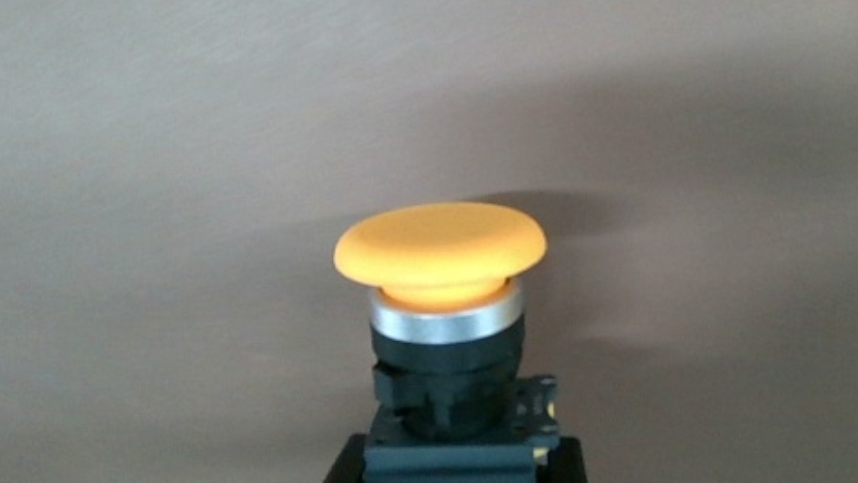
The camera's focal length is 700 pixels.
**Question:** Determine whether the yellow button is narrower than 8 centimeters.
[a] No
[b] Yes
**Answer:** [b]

